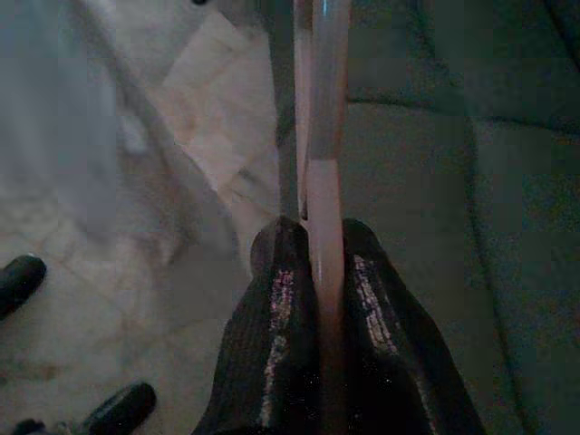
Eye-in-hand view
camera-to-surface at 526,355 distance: 37.1 centimeters
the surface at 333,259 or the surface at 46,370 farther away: the surface at 46,370
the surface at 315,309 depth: 6.6 centimeters
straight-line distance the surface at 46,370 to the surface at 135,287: 19.5 centimeters
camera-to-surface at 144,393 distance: 63.8 centimeters
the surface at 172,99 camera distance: 87.6 centimeters
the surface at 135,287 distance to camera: 71.2 centimeters
